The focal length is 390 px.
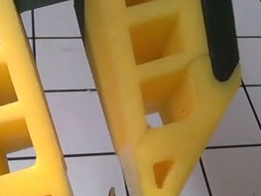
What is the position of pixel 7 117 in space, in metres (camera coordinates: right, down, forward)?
(-0.024, 0.004, 0.075)

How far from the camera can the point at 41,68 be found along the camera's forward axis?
54.4 centimetres

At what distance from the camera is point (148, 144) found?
0.08 m

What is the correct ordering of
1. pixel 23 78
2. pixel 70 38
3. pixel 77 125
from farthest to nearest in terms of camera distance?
1. pixel 70 38
2. pixel 77 125
3. pixel 23 78

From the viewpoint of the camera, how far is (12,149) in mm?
95

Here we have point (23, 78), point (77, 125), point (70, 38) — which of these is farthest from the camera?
point (70, 38)

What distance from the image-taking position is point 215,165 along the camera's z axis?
0.50 metres

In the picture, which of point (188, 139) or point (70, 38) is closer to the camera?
point (188, 139)

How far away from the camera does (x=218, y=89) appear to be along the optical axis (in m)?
0.08

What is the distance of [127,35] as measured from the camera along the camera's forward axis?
0.08m

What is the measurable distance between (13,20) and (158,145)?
1.49 inches

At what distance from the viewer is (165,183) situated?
8.3cm

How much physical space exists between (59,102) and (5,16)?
0.45 meters

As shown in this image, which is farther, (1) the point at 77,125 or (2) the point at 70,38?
(2) the point at 70,38

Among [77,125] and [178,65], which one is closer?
[178,65]

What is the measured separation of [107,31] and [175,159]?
0.03 metres

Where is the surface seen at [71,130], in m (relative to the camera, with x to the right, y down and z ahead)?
(-0.074, 0.042, 0.491)

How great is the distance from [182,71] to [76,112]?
43.4cm

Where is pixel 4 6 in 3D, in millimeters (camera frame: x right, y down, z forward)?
(-24, -17, 73)

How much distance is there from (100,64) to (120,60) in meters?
0.02

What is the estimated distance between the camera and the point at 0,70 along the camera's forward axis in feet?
0.25

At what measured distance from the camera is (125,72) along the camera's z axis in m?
0.08

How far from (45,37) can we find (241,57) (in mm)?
303
